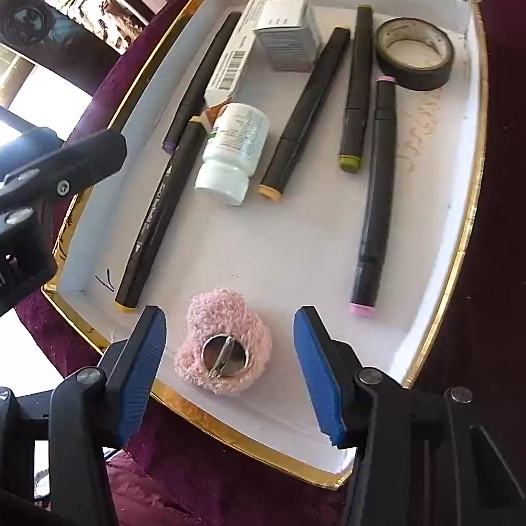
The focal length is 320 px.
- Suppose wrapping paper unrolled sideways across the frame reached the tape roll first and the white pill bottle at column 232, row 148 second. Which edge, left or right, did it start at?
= right
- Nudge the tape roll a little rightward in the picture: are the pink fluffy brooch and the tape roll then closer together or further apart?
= further apart
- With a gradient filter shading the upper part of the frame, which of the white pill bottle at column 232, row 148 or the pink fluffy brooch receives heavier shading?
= the white pill bottle
